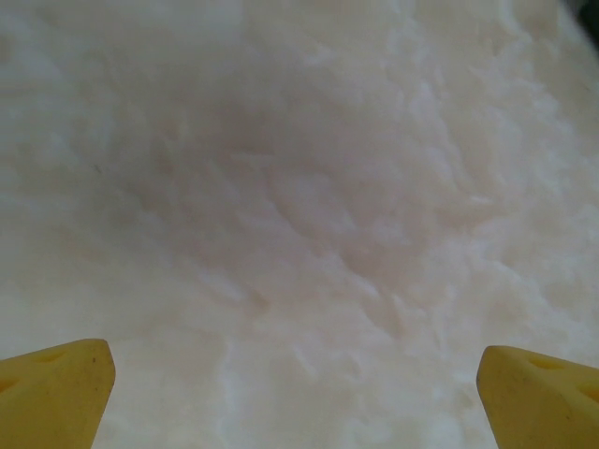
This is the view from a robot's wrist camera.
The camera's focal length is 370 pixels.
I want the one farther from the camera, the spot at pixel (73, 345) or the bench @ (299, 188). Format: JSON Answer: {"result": "bench @ (299, 188)"}
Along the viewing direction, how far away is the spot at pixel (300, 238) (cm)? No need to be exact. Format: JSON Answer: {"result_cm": 17}
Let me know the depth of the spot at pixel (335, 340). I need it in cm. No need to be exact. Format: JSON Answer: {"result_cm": 17}
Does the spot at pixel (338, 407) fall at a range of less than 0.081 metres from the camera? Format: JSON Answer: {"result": false}
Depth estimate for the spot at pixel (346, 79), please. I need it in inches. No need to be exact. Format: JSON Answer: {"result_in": 7}
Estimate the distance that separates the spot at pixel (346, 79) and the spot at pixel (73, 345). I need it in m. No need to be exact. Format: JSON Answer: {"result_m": 0.17}
